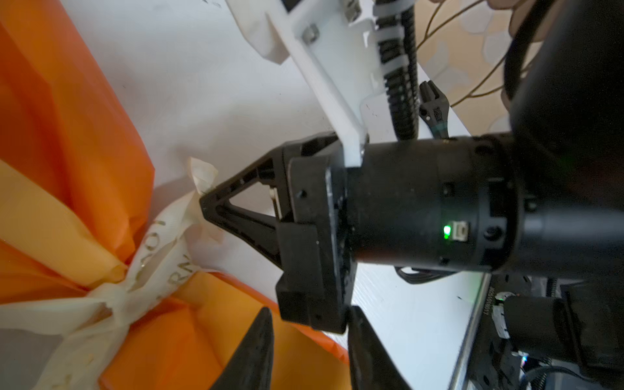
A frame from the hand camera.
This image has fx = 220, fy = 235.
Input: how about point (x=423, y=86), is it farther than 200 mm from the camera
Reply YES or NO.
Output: YES.
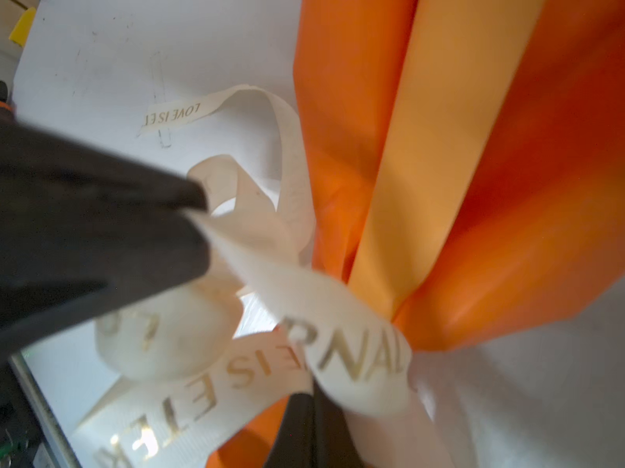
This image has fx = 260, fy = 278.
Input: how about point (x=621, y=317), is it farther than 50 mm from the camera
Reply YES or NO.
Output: YES.
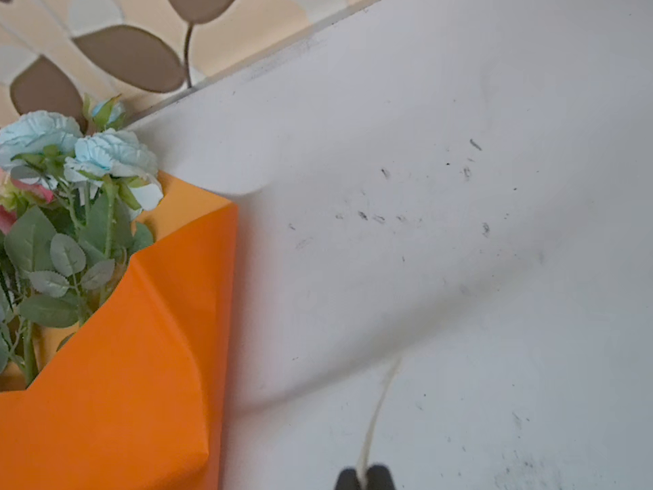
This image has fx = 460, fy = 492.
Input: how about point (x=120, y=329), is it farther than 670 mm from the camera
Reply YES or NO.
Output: NO.
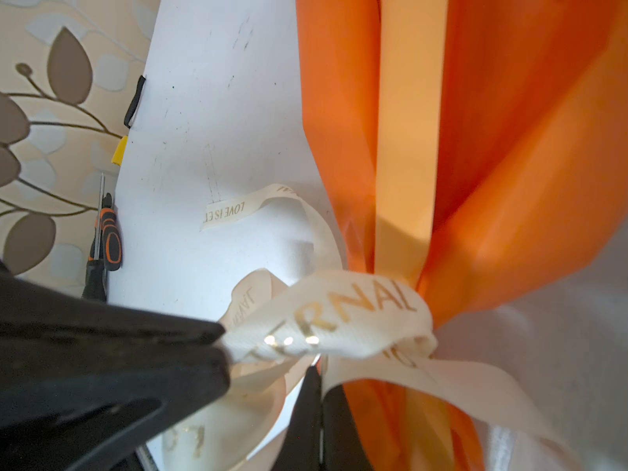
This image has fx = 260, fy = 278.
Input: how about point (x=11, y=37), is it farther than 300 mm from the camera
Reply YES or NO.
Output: YES.
